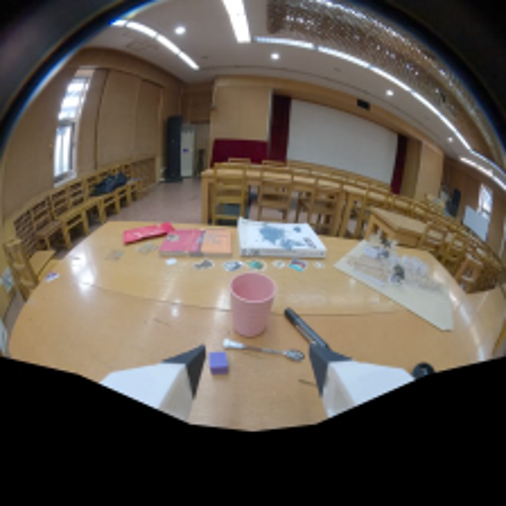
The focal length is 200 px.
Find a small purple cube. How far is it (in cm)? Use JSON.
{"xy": [217, 362], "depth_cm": 27.2}
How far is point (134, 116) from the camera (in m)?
3.083
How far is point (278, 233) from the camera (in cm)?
68.5
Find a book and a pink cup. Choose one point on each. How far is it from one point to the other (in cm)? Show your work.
Book: pixel (256, 238), depth ≈ 64.3 cm
Pink cup: pixel (251, 294), depth ≈ 38.4 cm
Difference in the image plane ≈ 13.3 cm
Depth difference = 64.3 − 38.4 = 25.9 cm
Total distance = √(difference in the image plane² + depth difference²) = √(13.3² + 25.9²) = 29.1 cm
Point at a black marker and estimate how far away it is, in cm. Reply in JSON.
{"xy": [292, 317], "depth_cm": 38.6}
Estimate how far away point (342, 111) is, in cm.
500.1
